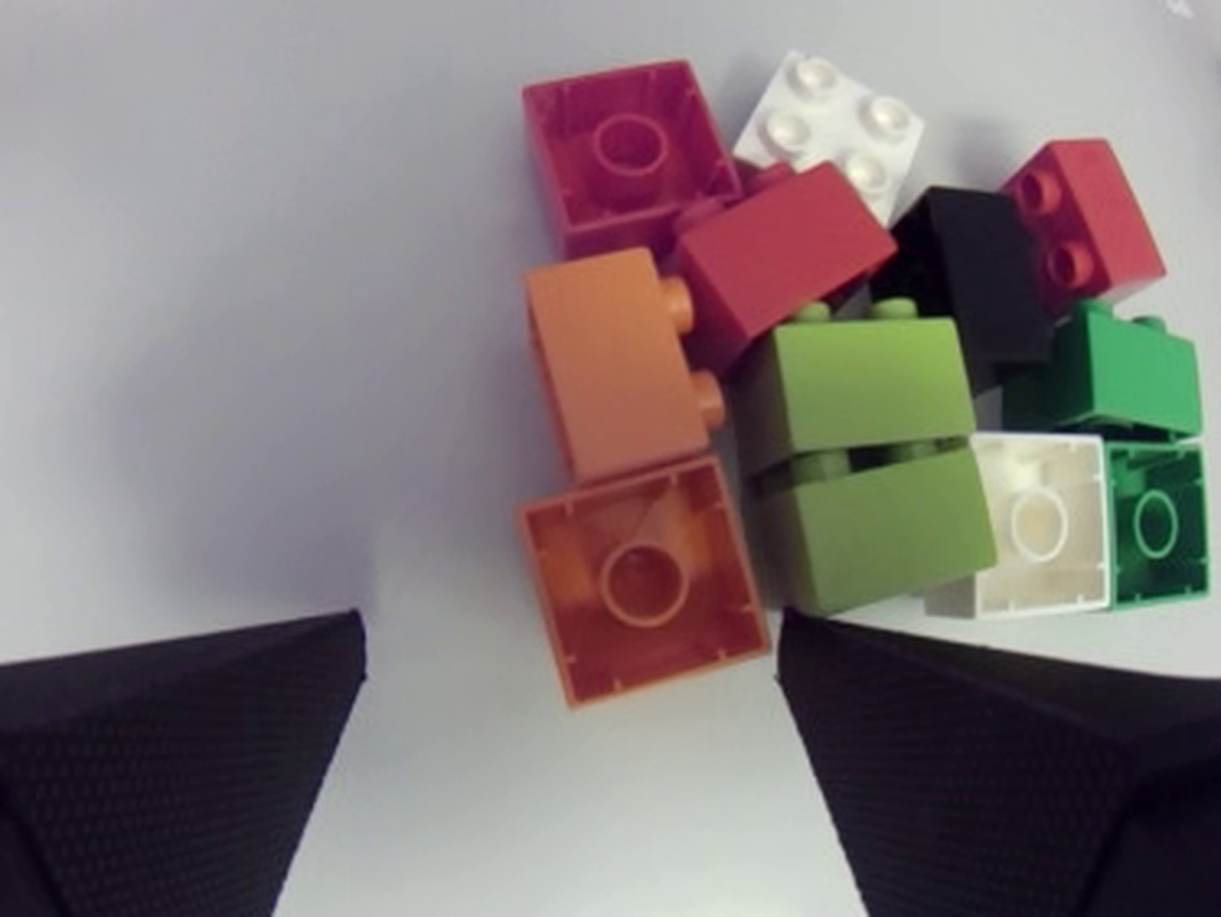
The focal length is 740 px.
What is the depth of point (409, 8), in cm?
15.2
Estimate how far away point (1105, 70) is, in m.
0.16
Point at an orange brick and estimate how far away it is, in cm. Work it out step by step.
Pixel: (644, 582)
Edges: (543, 607), (741, 550)
Span in the image = √((741 - 543)² + (607 - 550)²) = 206 px
True span ≈ 3.1 cm
Distance = focal length × true span / span in the image = 740 × 3.1 / 206 = 11.1 cm
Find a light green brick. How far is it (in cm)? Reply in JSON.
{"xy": [883, 530], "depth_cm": 10.1}
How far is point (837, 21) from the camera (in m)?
0.15
